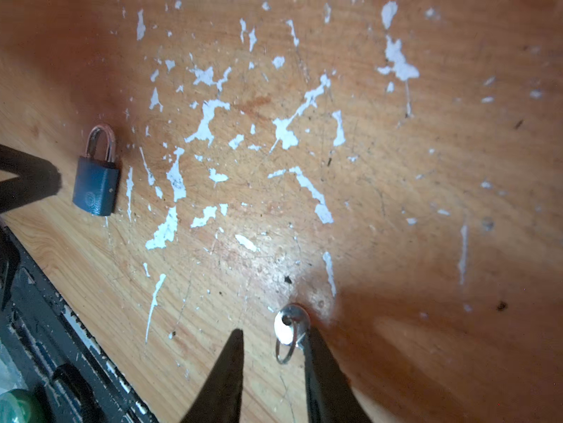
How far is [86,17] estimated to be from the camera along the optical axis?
0.192 metres

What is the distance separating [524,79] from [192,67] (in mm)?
158

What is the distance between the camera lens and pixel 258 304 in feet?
0.420

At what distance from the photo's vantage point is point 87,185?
0.563ft

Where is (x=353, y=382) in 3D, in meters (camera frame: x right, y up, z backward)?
(0.032, -0.071, -0.109)

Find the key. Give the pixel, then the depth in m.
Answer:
[285,328], 0.114 m

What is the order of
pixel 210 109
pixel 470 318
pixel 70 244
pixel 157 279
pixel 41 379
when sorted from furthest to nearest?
pixel 41 379
pixel 70 244
pixel 157 279
pixel 210 109
pixel 470 318

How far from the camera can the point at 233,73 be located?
0.131 metres

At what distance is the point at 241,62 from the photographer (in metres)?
0.129

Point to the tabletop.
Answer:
(457, 146)

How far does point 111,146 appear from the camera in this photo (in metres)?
0.178

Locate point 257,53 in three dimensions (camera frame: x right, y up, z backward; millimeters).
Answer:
(-13, 80, -124)

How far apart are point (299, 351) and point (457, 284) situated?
74 millimetres

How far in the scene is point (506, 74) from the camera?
0.275ft

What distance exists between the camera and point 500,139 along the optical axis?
8.5 centimetres

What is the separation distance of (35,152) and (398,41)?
0.335 metres

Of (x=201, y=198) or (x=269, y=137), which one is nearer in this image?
(x=269, y=137)

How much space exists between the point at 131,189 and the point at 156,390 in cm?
13.3

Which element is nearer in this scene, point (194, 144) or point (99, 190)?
point (194, 144)
